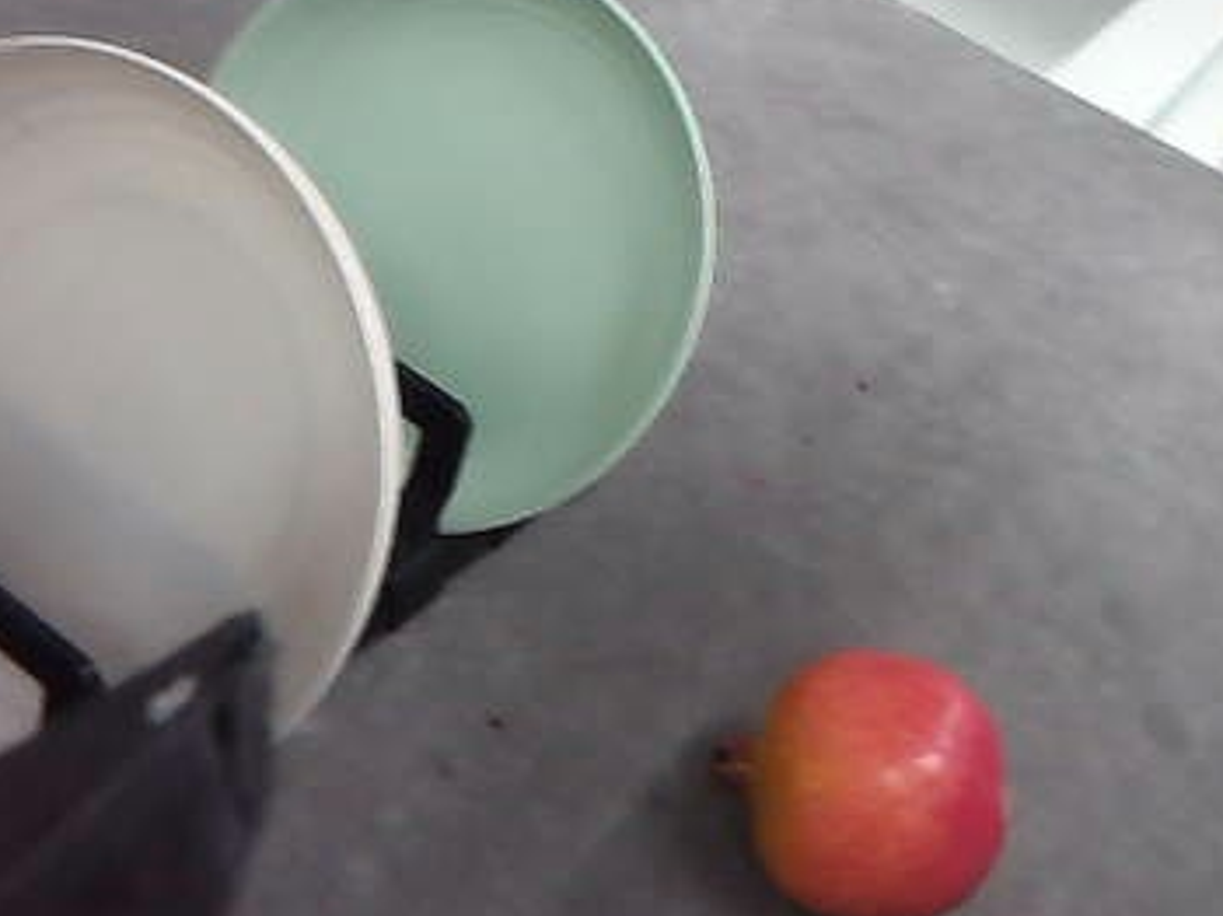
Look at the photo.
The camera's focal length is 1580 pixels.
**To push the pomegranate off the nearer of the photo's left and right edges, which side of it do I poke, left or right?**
left

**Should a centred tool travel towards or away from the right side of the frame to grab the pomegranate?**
towards

